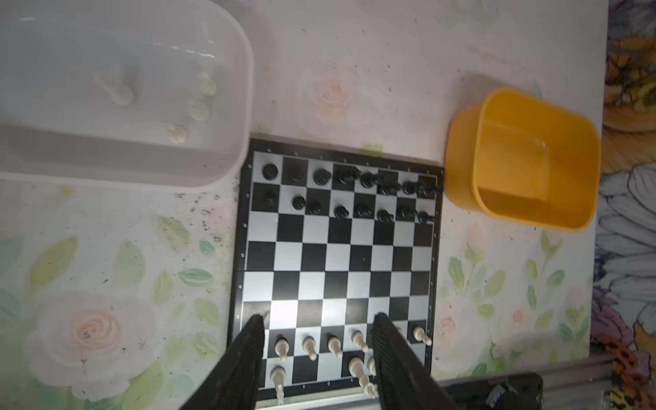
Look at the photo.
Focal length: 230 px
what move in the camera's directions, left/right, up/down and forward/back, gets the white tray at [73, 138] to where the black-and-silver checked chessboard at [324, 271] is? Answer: right by 254 mm, down by 141 mm and forward by 56 mm
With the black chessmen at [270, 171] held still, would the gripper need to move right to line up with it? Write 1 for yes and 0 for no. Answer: 0
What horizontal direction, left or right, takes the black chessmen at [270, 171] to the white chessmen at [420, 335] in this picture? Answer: right
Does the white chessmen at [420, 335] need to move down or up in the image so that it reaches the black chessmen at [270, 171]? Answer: up
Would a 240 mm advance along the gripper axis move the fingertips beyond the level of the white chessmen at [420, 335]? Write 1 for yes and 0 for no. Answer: 1
